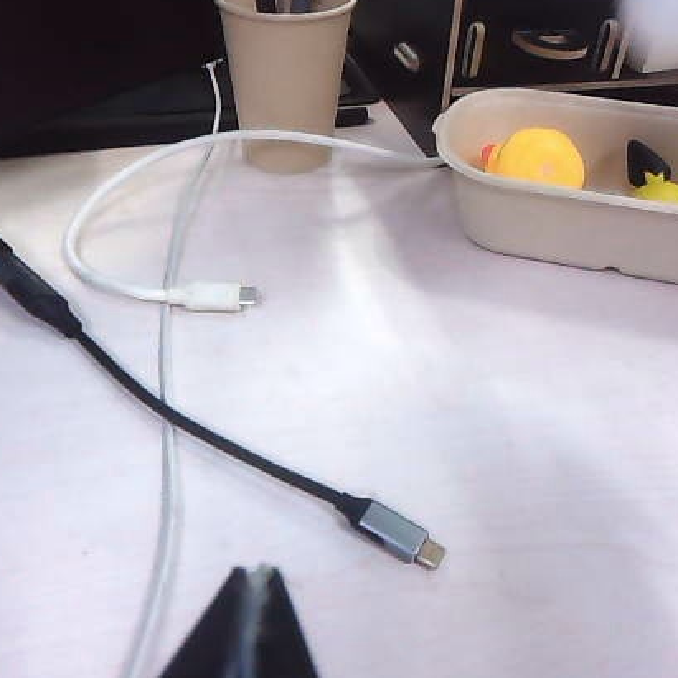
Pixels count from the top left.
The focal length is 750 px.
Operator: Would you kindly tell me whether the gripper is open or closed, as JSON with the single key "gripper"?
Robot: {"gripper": "closed"}
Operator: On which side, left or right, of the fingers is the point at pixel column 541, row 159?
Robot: right
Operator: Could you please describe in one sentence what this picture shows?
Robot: The picture shows a pale tabletop with white and black cables lying across it, a beige cup near the back, and a beige tray holding brightly coloured objects.
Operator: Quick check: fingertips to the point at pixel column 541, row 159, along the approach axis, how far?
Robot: 29.8 centimeters
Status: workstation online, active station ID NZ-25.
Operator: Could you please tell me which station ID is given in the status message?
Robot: The active station ID is NZ-25.
